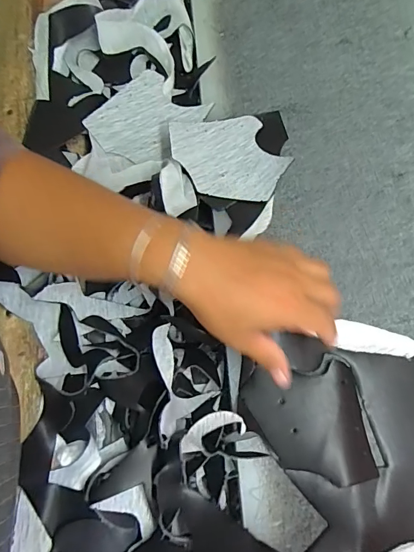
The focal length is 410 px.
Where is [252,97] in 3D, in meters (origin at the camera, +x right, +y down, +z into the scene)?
(0.054, -0.210, 0.475)

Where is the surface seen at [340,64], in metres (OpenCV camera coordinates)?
(0.160, -0.254, 0.487)

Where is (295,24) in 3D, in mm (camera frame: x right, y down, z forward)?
(109, -313, 502)

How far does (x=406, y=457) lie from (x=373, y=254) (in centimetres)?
19.5

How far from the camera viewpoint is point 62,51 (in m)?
0.472

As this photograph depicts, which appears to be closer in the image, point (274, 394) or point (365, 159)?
point (274, 394)

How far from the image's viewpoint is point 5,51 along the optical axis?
17.59 inches

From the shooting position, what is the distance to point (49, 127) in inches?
17.83

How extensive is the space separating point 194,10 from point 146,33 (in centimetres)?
8.2

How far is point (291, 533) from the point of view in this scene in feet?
1.216

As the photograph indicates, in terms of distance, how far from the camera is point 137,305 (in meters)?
0.441

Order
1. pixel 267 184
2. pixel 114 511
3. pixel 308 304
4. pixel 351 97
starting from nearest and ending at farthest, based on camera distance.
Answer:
1. pixel 308 304
2. pixel 114 511
3. pixel 267 184
4. pixel 351 97

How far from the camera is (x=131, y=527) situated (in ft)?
1.244

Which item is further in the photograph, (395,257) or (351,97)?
(351,97)

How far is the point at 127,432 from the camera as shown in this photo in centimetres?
40.3

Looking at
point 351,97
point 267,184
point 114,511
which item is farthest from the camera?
point 351,97

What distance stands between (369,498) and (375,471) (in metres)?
0.024

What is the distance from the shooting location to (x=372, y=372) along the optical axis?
401mm

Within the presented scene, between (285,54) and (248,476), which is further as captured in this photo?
(285,54)

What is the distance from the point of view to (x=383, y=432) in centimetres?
38.8

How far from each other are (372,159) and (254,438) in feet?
1.062

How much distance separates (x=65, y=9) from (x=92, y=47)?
0.055 meters

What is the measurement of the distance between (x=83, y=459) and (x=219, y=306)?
0.208m
